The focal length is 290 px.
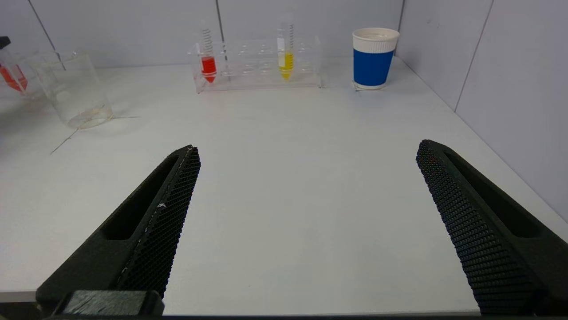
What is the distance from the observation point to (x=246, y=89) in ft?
1.813

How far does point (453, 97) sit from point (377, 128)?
146mm

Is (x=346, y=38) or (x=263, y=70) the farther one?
(x=346, y=38)

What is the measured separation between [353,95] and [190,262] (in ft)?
1.275

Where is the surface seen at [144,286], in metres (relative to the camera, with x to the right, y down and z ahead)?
(-0.037, 0.032, 0.076)

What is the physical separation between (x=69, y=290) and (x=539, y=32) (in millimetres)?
415

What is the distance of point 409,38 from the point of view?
60.4 centimetres

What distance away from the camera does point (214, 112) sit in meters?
0.483

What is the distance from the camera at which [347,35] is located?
656 millimetres

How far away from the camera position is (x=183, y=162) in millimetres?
109

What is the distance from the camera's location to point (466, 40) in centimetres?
41.3

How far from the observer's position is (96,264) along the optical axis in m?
0.069

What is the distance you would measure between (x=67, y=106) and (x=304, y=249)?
423 millimetres

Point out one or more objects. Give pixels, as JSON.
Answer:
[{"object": "beaker", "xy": [73, 93]}]

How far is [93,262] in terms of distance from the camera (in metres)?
0.070

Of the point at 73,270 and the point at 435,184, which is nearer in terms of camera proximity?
the point at 73,270

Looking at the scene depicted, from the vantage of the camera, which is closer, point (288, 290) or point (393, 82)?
point (288, 290)

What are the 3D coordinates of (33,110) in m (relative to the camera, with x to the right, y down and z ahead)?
(-0.455, -0.095, 0.516)
